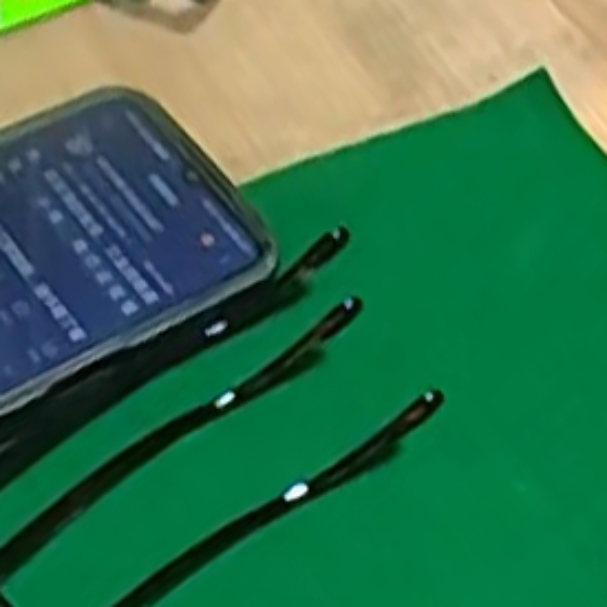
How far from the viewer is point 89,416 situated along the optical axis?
35.6cm

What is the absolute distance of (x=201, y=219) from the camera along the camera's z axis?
0.388 metres

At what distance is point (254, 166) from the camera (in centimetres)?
42.7

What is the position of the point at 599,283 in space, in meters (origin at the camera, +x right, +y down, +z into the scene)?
(0.081, -0.005, 0.400)

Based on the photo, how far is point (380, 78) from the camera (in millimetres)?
453

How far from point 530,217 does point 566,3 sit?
4.13 inches

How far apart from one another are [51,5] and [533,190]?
0.542ft

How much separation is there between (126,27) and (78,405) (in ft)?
0.503

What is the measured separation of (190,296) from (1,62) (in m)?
0.124

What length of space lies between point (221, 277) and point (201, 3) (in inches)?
4.90

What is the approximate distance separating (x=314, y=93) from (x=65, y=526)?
17.2cm

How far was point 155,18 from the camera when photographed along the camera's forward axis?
462 mm

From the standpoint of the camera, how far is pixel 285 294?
0.378 m

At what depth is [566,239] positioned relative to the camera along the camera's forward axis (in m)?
0.409

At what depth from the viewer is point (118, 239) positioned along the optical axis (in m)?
0.378

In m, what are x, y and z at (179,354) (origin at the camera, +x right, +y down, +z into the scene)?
(-0.032, 0.013, 0.366)

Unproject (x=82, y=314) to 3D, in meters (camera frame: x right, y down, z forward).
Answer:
(-0.056, 0.003, 0.363)

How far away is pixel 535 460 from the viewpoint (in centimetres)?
36.1
